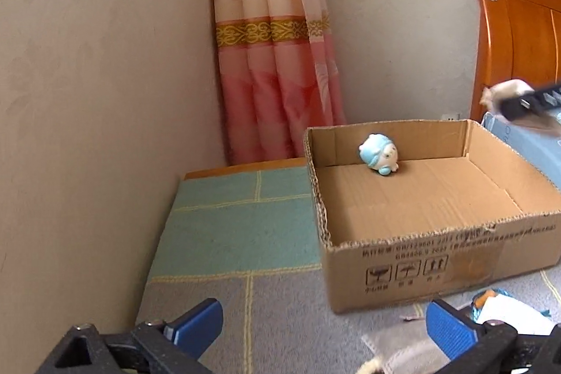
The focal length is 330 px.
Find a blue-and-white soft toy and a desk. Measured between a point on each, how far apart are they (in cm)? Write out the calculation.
Blue-and-white soft toy: pixel (379, 154), depth ≈ 40.6 cm
Desk: pixel (236, 237), depth ≈ 35.4 cm
Difference in the image plane ≈ 19.6 cm
Depth difference = 40.6 - 35.4 = 5.2 cm
Straight-line distance = √(difference in the image plane² + depth difference²) = √(19.6² + 5.2²) = 20.3 cm
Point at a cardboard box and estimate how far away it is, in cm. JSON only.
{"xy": [439, 237], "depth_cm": 23.1}
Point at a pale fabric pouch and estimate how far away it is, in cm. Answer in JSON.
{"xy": [399, 354], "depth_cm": 21.0}
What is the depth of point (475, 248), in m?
0.246
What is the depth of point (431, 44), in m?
1.095
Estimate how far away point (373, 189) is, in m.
0.400
